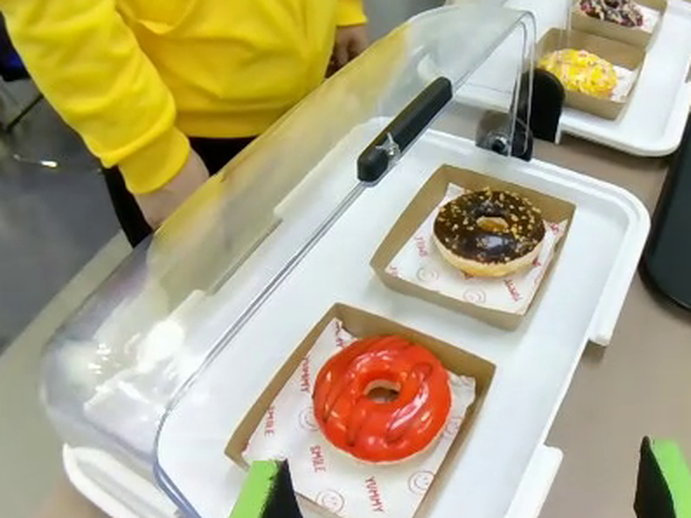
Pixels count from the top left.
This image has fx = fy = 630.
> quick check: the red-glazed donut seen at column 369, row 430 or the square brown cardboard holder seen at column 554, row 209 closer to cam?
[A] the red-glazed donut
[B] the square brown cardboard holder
A
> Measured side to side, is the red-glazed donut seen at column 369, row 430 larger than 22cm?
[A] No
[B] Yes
A
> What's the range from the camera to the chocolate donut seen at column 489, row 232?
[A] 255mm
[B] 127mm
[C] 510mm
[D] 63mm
C
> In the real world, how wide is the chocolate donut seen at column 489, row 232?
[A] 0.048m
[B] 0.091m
B
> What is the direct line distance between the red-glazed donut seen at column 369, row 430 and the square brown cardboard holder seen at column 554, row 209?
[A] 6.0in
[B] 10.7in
B
